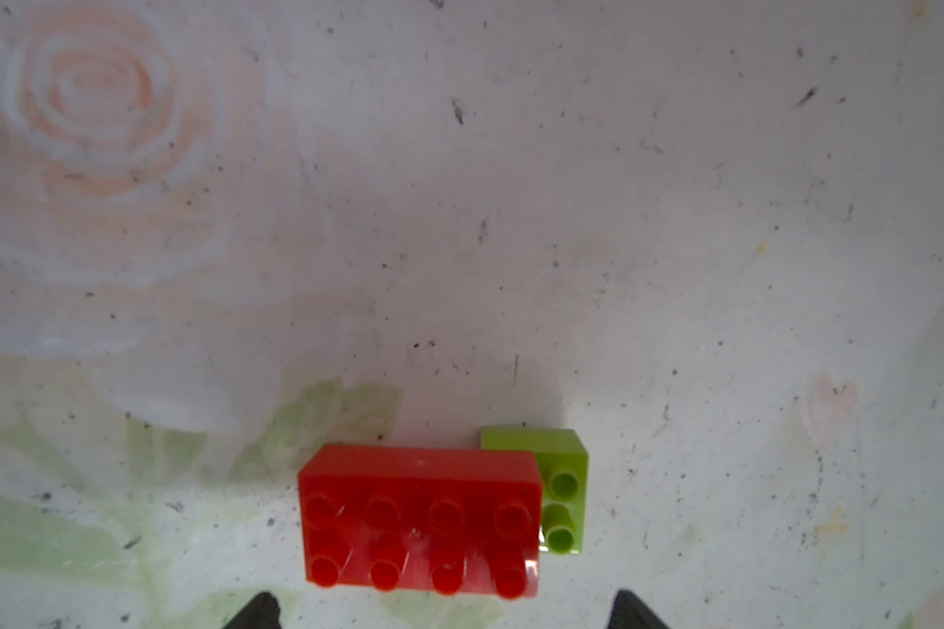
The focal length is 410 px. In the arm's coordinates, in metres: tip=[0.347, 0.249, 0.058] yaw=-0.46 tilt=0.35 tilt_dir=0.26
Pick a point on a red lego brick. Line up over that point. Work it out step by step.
Red lego brick: at (412, 519)
Where the gripper would land: (431, 566)
Gap right in the image ≈ -0.004 m
Gap up in the image ≈ 0.011 m
Image right, in the arm's axes = (cos(yaw), sin(yaw)) = (cos(-0.46), sin(-0.46)) = (0.896, -0.444)
Image up, in the arm's axes = (-sin(yaw), cos(yaw)) = (0.444, 0.896)
Move = gap right · image right + gap up · image up = -0.004 · (0.896, -0.444) + 0.011 · (0.444, 0.896) = (0.001, 0.012) m
Target = tip + move = (0.347, 0.249) + (0.001, 0.012) = (0.348, 0.261) m
Distance to move = √(0.001² + 0.012²) = 0.012 m
Lined up before moving (within 0.02 m)? 0.012 < 0.02, so yes
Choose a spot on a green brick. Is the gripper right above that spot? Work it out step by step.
Green brick: at (562, 455)
Where the gripper would land: (431, 566)
Gap right in the image ≈ 0.041 m
Gap up in the image ≈ 0.023 m
Image right, in the arm's axes = (cos(yaw), sin(yaw)) = (cos(-0.46), sin(-0.46)) = (0.896, -0.444)
Image up, in the arm's axes = (-sin(yaw), cos(yaw)) = (0.444, 0.896)
Move = gap right · image right + gap up · image up = 0.041 · (0.896, -0.444) + 0.023 · (0.444, 0.896) = (0.047, 0.002) m
Target = tip + move = (0.347, 0.249) + (0.047, 0.002) = (0.394, 0.251) m
Distance to move = √(0.047² + 0.002²) = 0.047 m
Lined up (within 0.02 m)? 0.047 ≥ 0.02, so no
